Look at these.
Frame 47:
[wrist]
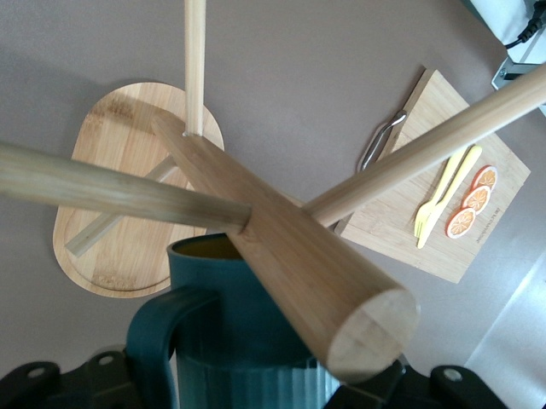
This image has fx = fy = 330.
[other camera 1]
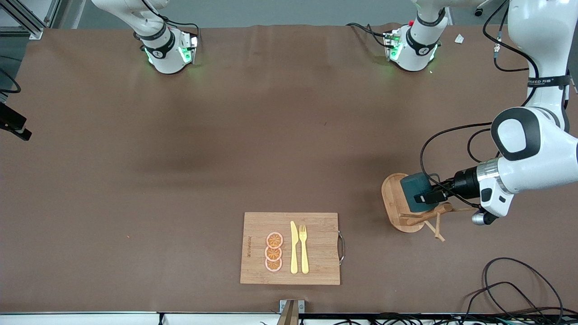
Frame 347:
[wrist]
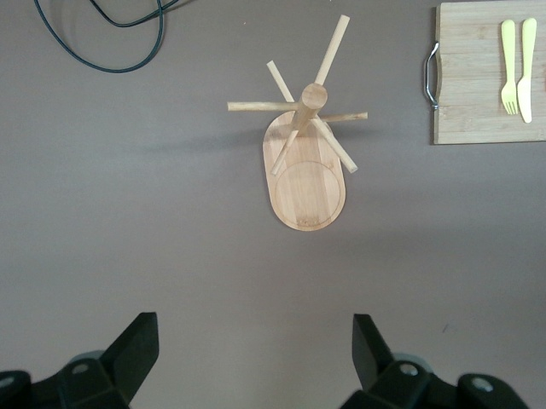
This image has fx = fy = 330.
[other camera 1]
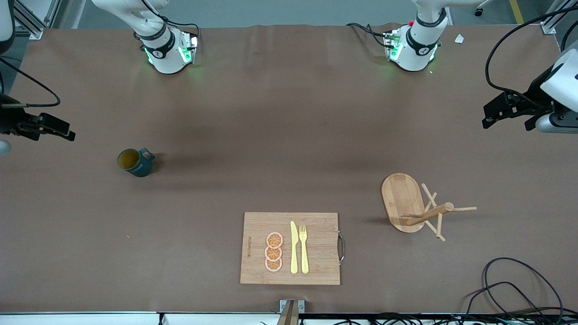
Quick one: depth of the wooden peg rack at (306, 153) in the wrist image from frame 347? 59.4 cm
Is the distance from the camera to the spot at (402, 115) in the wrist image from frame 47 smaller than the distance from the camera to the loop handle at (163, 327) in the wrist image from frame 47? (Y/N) N
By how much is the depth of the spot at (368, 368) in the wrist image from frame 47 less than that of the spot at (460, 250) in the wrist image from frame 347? 55.9 cm
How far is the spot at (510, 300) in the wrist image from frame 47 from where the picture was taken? 77.4 cm
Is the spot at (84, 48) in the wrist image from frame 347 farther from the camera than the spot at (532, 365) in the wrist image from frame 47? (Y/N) N
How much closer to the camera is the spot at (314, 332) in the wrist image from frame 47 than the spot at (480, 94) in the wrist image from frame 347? 51.5 cm
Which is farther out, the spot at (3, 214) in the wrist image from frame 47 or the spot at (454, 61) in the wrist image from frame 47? The spot at (454, 61) in the wrist image from frame 47
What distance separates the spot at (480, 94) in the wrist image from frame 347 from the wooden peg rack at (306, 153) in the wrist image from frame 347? 32.3 cm
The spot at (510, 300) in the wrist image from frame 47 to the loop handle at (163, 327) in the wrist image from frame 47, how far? 90.9 cm
